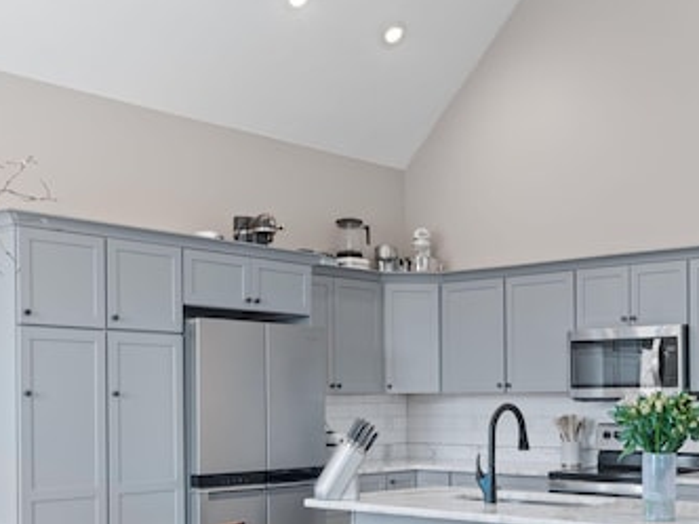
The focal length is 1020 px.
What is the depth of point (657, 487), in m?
3.664
